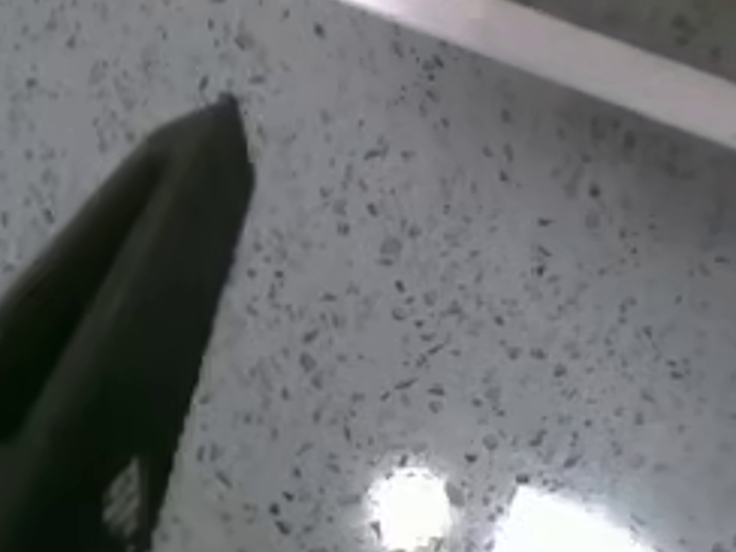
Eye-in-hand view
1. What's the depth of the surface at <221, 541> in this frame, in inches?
10.4 in
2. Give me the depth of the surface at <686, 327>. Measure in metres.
0.227 m
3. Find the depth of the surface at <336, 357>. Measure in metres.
0.252 m
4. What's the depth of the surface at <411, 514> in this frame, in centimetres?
24.9 cm
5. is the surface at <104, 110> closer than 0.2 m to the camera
no
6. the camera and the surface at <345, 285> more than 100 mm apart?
yes
